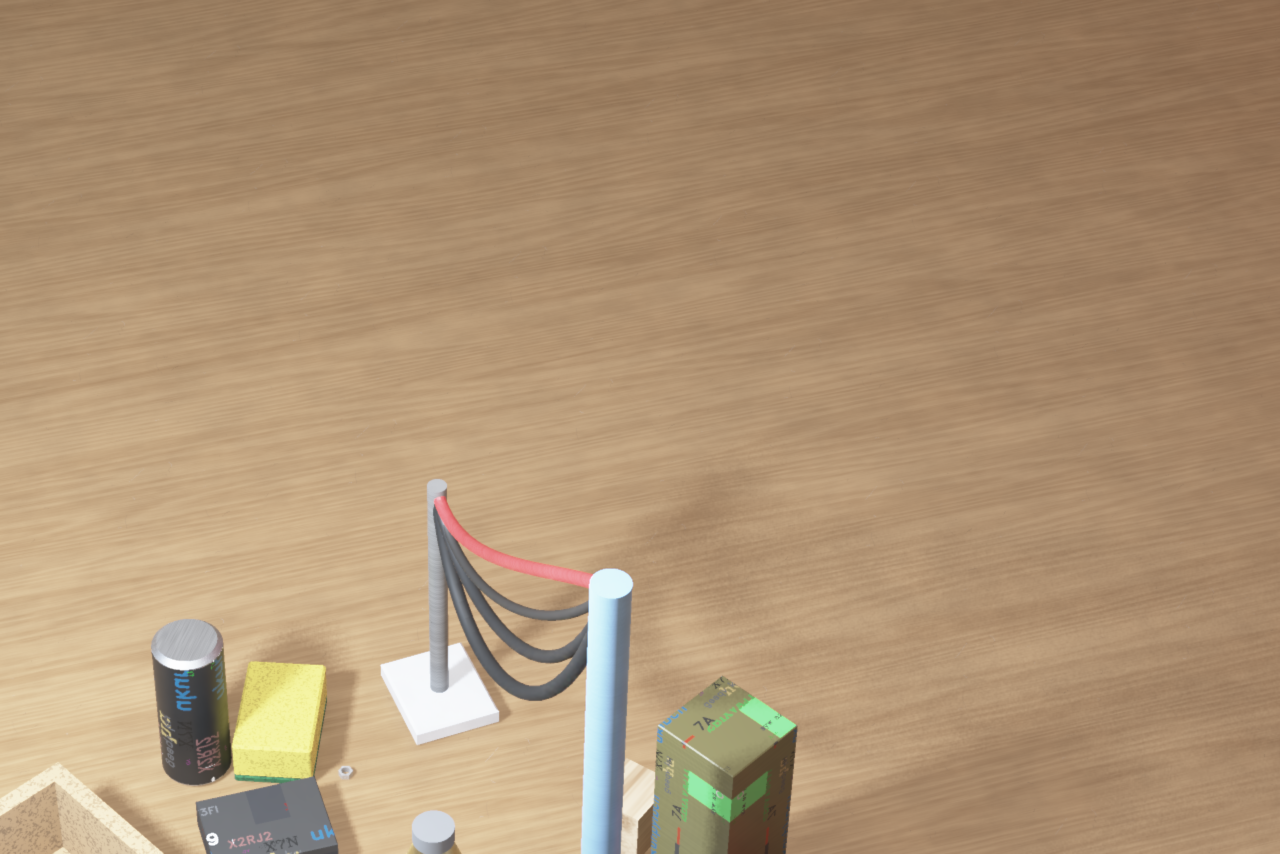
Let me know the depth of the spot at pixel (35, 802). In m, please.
2.34

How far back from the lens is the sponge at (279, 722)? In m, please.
2.44

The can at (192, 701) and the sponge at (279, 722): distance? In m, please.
0.09

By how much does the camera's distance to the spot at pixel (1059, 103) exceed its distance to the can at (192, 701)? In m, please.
0.78

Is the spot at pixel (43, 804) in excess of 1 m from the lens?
yep

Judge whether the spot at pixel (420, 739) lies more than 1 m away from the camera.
yep

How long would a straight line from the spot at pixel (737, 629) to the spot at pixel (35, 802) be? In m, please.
0.59

